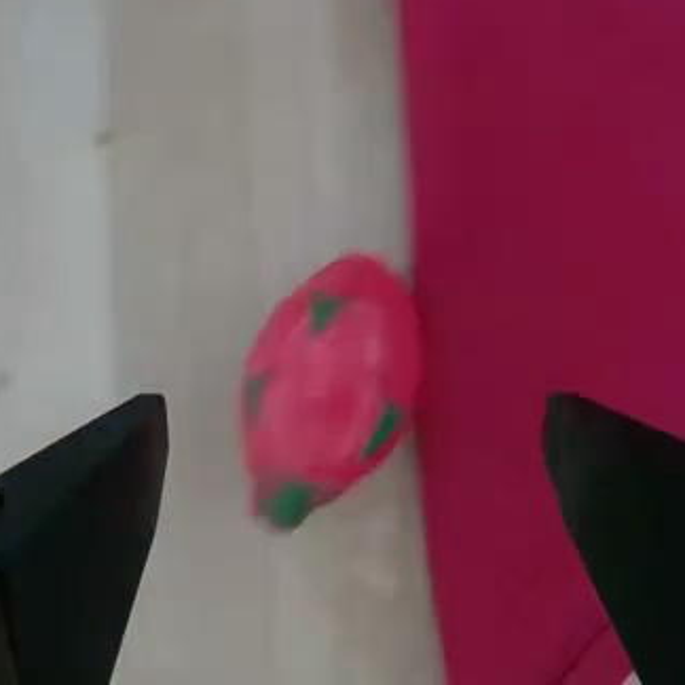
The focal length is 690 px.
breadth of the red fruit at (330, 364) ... 56 mm
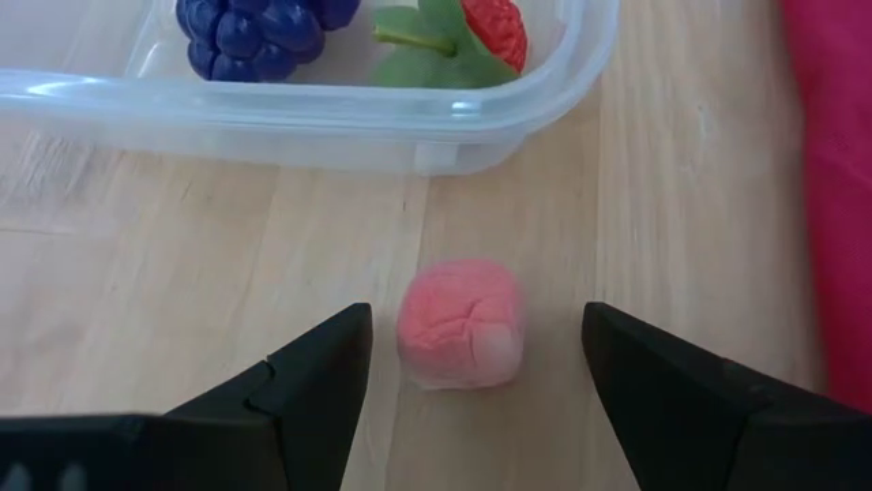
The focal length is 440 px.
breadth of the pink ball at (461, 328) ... 26 mm
